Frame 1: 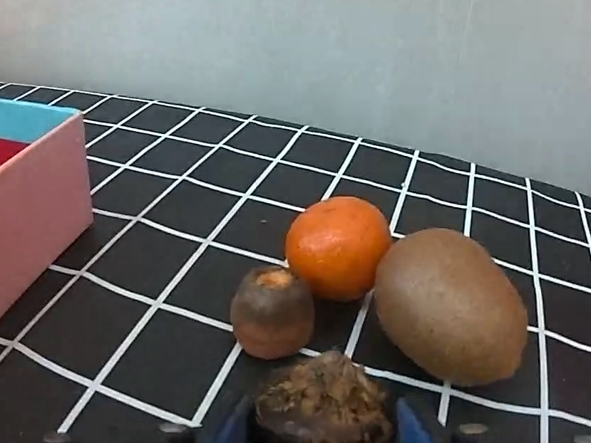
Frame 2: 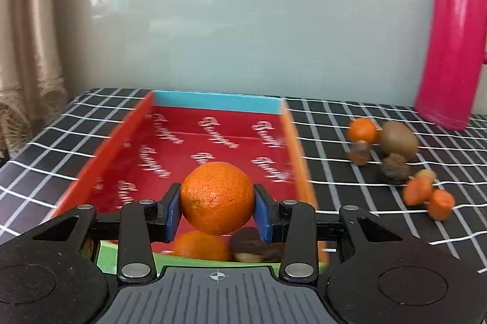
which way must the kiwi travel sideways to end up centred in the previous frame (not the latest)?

Left.

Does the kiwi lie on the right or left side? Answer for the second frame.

Right.

